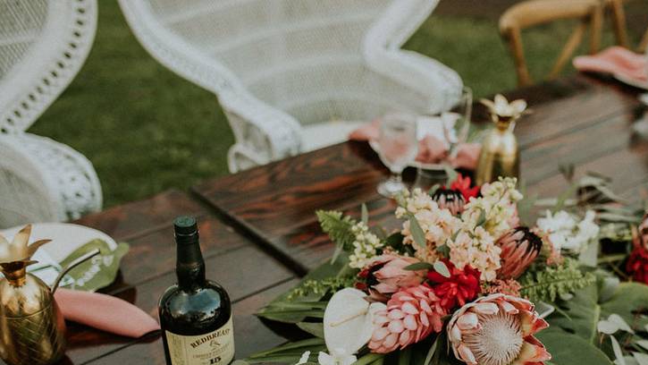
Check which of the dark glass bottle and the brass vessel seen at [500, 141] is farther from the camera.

The brass vessel

